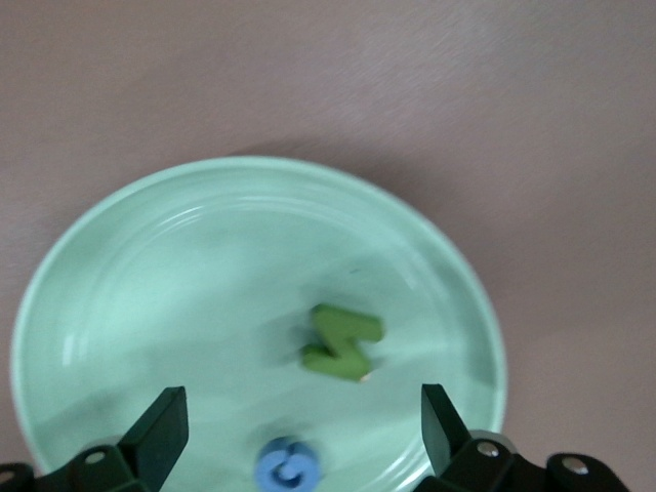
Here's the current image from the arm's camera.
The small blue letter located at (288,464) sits 188 millimeters from the camera.
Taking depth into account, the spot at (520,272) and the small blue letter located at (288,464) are 140 millimeters apart.
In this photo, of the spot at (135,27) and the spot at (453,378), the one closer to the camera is the spot at (135,27).
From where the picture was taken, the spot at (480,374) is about 163 millimeters away.
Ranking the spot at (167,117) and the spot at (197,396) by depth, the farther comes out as the spot at (197,396).
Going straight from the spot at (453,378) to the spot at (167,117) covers 162 millimeters.
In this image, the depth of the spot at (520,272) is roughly 172 millimeters.
